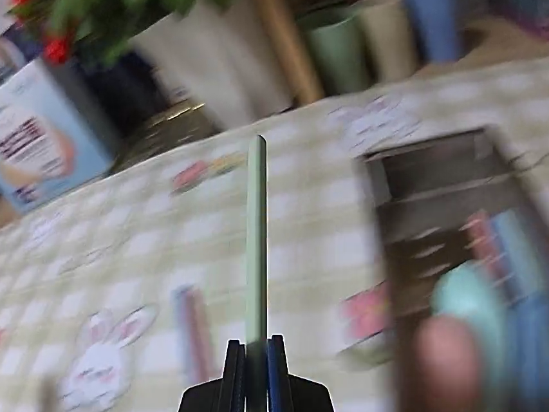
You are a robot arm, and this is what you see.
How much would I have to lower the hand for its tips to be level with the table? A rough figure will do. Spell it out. Eight centimetres
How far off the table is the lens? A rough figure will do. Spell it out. Nineteen centimetres
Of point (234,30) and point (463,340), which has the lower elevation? Point (463,340)
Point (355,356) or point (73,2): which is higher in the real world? Point (73,2)
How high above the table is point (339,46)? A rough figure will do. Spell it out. Five centimetres
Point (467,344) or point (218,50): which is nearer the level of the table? Point (467,344)
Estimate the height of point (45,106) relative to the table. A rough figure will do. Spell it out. Thirteen centimetres
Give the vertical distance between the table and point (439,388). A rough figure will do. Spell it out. Two centimetres
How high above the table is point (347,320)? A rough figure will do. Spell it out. Zero centimetres
